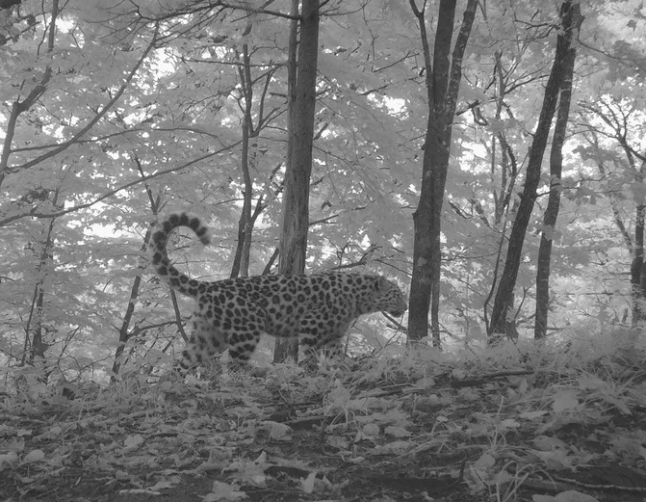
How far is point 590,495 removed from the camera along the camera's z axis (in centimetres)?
209

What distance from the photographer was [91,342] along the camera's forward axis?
16001mm

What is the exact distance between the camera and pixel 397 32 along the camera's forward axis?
38.6 ft

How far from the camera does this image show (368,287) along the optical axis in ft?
25.7

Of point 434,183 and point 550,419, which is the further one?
point 434,183

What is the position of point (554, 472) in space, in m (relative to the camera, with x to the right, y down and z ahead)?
(0.96, 0.92, 2.28)

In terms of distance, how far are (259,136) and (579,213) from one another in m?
12.4

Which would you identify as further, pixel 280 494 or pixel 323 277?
pixel 323 277

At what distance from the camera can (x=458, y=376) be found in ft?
12.3

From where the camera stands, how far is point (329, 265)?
1513 cm

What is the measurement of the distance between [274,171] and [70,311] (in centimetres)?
578

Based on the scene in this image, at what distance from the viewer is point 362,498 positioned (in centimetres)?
225

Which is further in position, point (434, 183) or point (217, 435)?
point (434, 183)

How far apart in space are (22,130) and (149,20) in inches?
425

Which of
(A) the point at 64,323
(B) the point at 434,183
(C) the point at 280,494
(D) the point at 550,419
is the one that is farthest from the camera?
(A) the point at 64,323

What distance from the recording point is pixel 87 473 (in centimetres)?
263

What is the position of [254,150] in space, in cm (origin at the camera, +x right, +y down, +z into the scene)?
(-147, -216, 1191)

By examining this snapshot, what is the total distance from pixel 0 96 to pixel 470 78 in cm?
1348

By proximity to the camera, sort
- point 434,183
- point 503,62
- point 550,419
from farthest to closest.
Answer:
point 503,62 > point 434,183 > point 550,419

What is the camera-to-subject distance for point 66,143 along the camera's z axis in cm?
1007

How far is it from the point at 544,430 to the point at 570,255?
12.2 m

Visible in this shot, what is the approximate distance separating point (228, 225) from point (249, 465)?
14379 millimetres

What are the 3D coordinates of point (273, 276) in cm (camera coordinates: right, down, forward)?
(-65, 33, 733)
